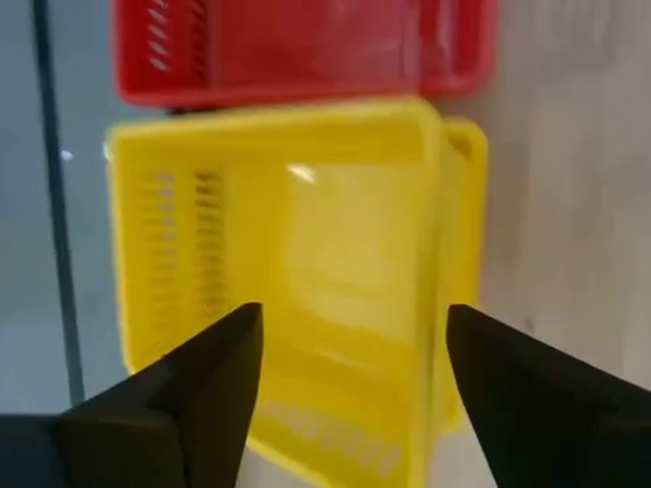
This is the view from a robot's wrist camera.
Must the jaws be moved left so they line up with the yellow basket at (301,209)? yes
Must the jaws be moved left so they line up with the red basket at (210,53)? yes
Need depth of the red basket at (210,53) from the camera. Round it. From the lens, the red basket at (210,53) is about 9in away.
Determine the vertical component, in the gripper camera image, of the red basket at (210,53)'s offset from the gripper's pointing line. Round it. The up/down move of the end effector in its own frame that lines it up with the red basket at (210,53) is 3in up.
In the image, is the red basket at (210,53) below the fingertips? No.
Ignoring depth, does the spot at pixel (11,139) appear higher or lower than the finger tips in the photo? In the photo, the spot at pixel (11,139) appears higher than the finger tips.
